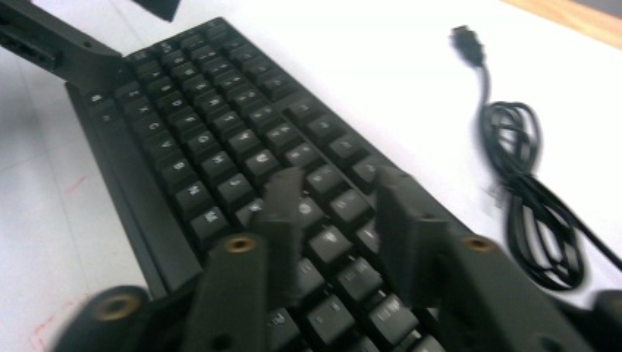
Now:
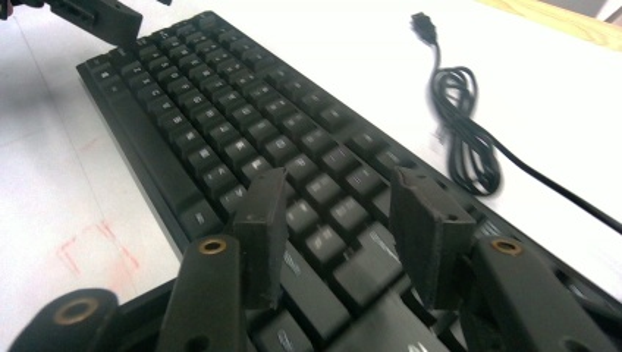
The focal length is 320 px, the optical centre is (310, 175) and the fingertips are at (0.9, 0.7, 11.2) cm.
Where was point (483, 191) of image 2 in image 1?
[561, 284]
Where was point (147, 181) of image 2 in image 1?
[137, 240]
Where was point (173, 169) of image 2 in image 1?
[171, 231]
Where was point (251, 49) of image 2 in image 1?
[268, 71]
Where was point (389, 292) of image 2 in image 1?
out of view
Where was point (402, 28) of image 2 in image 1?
[440, 44]
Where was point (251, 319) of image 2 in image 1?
out of view
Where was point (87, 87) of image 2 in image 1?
[76, 111]
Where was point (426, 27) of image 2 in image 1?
[470, 44]
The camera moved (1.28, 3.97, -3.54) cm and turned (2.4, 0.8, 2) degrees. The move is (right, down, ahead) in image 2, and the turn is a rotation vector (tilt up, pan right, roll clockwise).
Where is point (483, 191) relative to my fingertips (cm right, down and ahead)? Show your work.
Same point in image 1: (561, 284)
Lens distortion: small
With the camera's turn undone = (561, 284) rotated by (-2.4, -0.8, -2) degrees = (561, 289)
Parallax in y = 289 − 191 = 98 px
Pixels from centre = 289 − 175 = 114 px
Depth = (focal length × move down − pixels from centre × move ahead) ÷ parallax = (320 × 3.97 − 114 × (-3.54)) ÷ 98 = (1270.4 − (-403.56)) ÷ 98 = 1673.96 ÷ 98 = 17.1 cm
Right of the camera = (x − centre x) × depth ÷ focal length = (483 − 310) × 17.1 ÷ 320 = 9.2 cm
Down from the camera = (y − centre y) × depth ÷ focal length = (191 − 175) × 17.1 ÷ 320 = 0.9 cm
From the fingertips = (right, down, depth) − fingertips = (9.2, 0.9, 17.1) − (0.9, 0.7, 11.2) = (8.3, 0.2, 5.9) cm
Would the fingertips close on that exact spot? no
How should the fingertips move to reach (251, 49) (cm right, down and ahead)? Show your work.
Same point in image 1: (268, 71)
Lens distortion: small
With the camera's turn undone = (268, 71) rotated by (-2.4, -0.8, -2) degrees = (261, 87)
Parallax in y = 87 − 49 = 38 px
Pixels from centre = 87 − 175 = -88 px
Depth = (focal length × move down − pixels from centre × move ahead) ÷ parallax = (320 × 3.97 − (-88) × (-3.54)) ÷ 38 = (1270.4 − 311.52) ÷ 38 = 958.88 ÷ 38 = 25.2 cm
Right of the camera = (x − centre x) × depth ÷ focal length = (251 − 310) × 25.2 ÷ 320 = -4.6 cm
Down from the camera = (y − centre y) × depth ÷ focal length = (49 − 175) × 25.2 ÷ 320 = -9.9 cm
From the fingertips = (right, down, depth) − fingertips = (-4.6, -9.9, 25.2) − (0.9, 0.7, 11.2) = (-5.5, -10.6, 14.0) cm
Would the fingertips close on that exact spot? no
